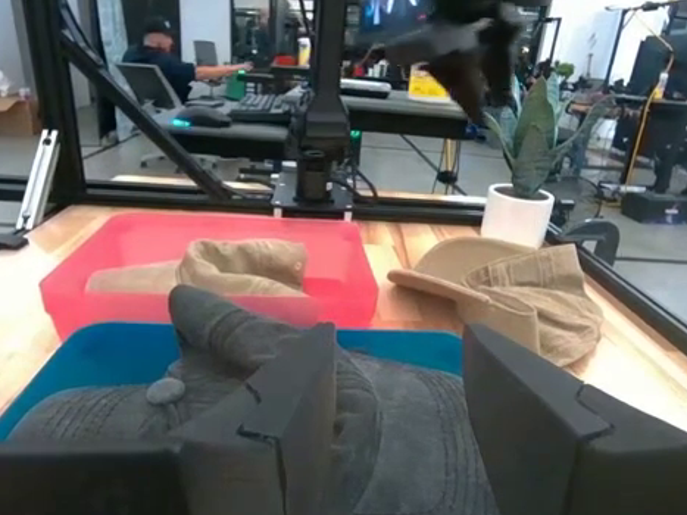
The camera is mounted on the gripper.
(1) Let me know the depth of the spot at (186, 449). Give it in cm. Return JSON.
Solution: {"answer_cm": 3.5}
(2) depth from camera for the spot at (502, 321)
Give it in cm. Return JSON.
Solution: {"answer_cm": 41.6}
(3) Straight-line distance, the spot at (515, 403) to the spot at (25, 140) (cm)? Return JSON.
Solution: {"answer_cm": 445.4}
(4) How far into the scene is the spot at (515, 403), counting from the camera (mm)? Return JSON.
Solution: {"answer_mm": 76}
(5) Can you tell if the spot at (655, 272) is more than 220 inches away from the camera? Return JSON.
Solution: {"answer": false}
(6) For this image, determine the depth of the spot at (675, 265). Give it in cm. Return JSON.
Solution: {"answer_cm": 271.2}
